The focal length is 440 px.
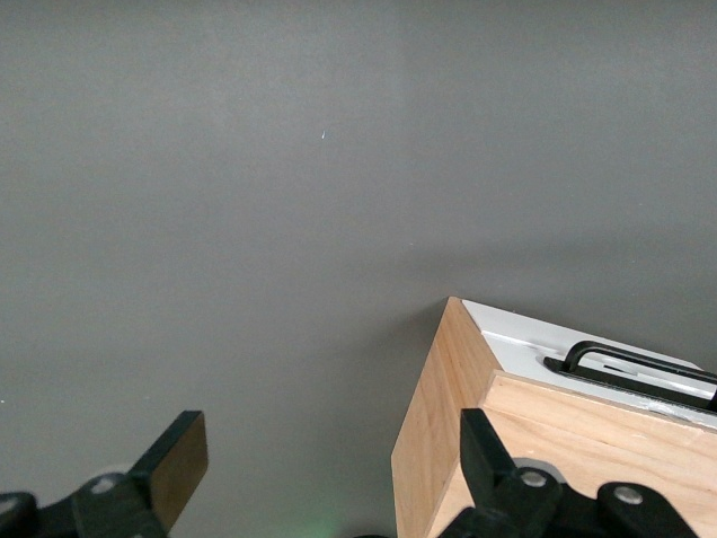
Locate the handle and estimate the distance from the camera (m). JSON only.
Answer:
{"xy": [648, 361], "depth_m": 0.412}

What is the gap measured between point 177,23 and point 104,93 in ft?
0.392

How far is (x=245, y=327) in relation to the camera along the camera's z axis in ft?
1.920

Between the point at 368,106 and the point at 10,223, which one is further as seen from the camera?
the point at 10,223

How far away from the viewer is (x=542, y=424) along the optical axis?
1.214 feet

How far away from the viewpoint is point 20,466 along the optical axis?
0.652 meters

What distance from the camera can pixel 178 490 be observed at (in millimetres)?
128

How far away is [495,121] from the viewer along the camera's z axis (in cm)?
51.1

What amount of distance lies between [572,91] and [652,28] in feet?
0.337

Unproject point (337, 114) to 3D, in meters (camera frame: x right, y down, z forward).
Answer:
(-0.024, -0.181, 0.512)

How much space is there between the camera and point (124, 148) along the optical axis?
527 millimetres

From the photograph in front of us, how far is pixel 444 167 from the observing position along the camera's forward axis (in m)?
0.526

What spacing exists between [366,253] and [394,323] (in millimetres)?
101

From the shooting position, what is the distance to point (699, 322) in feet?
1.869

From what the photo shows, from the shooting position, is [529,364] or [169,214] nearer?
[529,364]

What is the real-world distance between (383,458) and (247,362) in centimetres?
24.4

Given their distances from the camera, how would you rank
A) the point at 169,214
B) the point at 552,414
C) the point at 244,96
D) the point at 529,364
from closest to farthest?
the point at 552,414 < the point at 529,364 < the point at 244,96 < the point at 169,214

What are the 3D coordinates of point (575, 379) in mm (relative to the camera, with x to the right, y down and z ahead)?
(202, 103, 401)
